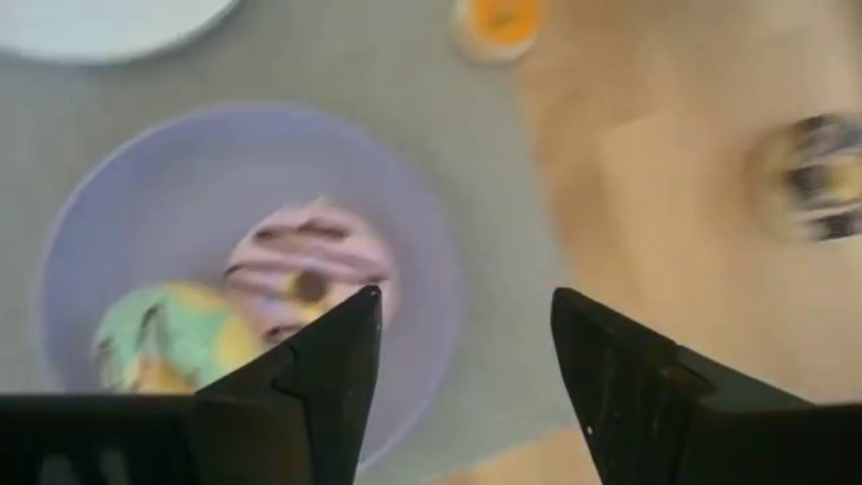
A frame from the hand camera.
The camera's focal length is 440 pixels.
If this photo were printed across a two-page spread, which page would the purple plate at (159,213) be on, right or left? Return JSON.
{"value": "left"}

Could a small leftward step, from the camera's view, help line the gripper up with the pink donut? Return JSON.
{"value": "yes"}

